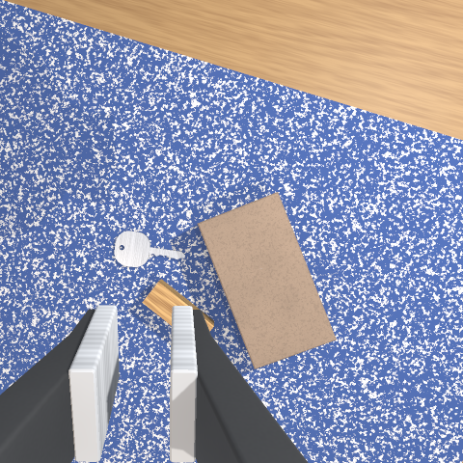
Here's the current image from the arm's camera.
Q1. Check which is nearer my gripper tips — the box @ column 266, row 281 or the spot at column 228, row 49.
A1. The box @ column 266, row 281.

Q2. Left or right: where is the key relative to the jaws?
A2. Left.

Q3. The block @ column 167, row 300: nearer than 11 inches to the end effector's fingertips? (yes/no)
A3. Yes.

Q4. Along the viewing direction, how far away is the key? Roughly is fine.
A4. 12 inches.

